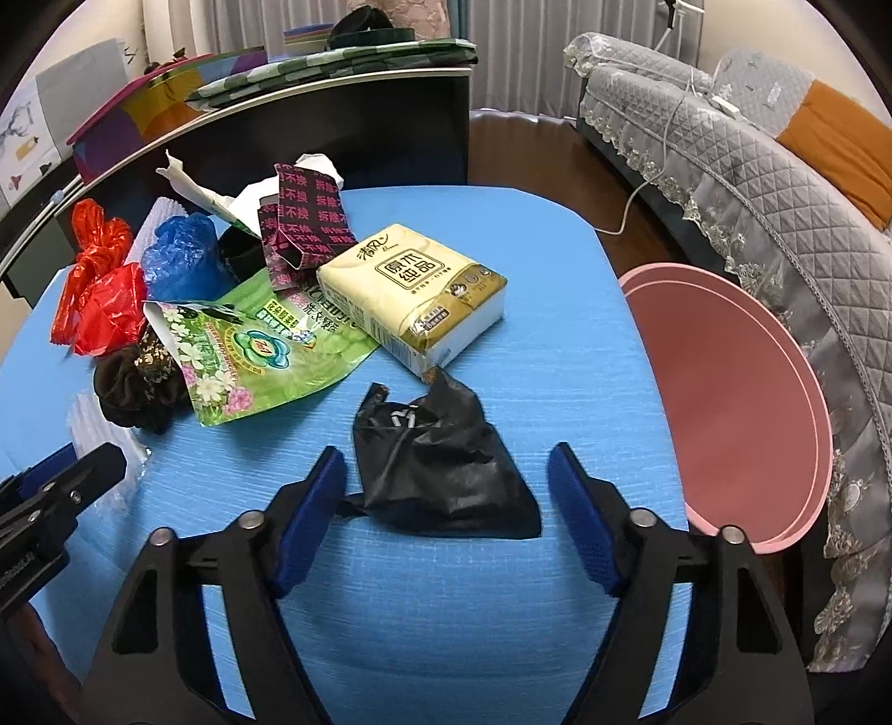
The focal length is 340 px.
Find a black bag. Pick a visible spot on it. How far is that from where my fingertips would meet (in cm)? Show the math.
Where the fingertips would meet: pixel (448, 460), depth ≈ 12.9 cm
Black bag: pixel (441, 463), depth ≈ 10.5 cm
Forward = object depth - fingertip depth = 10.5 - 12.9 = -2.4 cm
Right of the fingertips ≈ -0.3 cm
Down from the fingertips ≈ -0.6 cm
Total distance = √(forward² + right² + down²) = √((-2.4)² + (-0.3)² + (-0.6)²) = 2.5 cm
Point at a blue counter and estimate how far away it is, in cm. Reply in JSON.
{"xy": [558, 267], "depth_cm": 18.5}
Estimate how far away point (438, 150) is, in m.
0.220
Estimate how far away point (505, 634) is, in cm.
8.4
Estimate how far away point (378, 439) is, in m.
0.109
